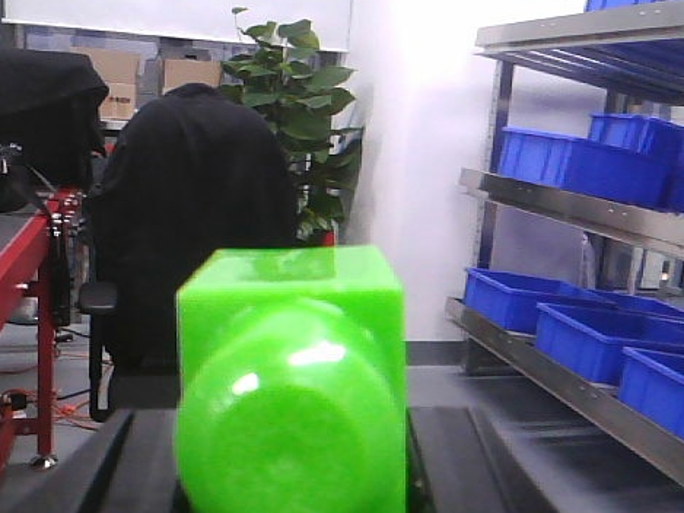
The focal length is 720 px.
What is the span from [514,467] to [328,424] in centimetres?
2.6

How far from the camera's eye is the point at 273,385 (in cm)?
8.3

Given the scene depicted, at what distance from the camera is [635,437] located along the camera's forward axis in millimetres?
2230

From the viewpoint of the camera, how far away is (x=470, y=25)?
10.335 feet

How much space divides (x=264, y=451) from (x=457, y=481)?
24 mm

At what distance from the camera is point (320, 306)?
0.095 meters

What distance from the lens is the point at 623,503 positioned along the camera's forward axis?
2469 millimetres

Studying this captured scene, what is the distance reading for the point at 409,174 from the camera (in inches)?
123.89

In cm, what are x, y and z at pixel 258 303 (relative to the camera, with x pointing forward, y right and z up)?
(9.5, -1.1, -0.6)

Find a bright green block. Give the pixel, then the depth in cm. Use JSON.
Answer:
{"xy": [292, 416], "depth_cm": 8.2}

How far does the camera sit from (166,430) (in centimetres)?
9.9

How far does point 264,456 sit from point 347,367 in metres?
0.014

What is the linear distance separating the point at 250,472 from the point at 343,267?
0.036 metres

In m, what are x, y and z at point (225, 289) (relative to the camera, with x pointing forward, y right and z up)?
(0.097, -0.016, -0.004)

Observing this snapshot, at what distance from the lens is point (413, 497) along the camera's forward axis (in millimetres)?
93
